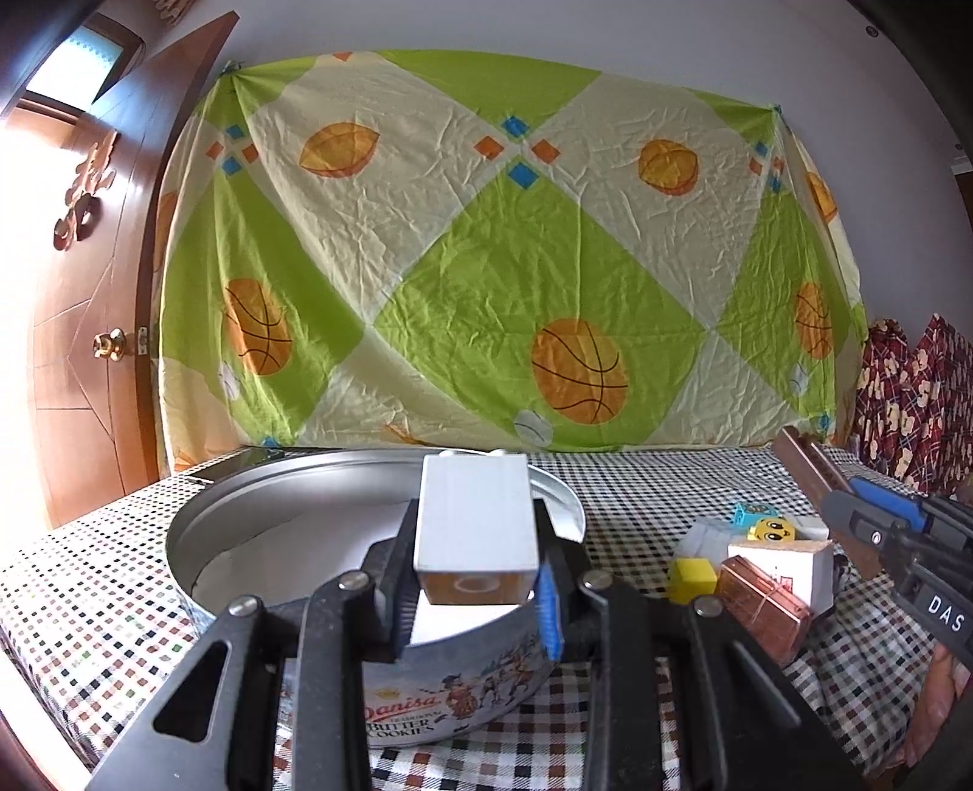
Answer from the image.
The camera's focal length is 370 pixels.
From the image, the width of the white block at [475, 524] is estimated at 0.03 m.
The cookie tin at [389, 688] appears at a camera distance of 0.10 m.
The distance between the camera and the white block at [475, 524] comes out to 0.09 m.
